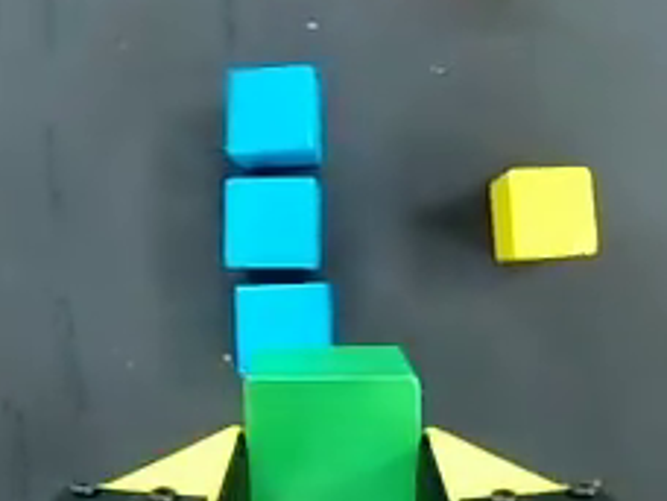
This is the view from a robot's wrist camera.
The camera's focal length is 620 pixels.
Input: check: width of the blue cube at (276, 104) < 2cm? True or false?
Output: false
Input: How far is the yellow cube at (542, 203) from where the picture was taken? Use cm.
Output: about 19.8cm
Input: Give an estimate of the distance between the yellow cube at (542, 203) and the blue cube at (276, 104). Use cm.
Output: about 9.6cm
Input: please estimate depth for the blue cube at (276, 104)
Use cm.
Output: about 20.7cm
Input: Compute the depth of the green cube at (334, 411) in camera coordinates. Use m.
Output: about 0.100m
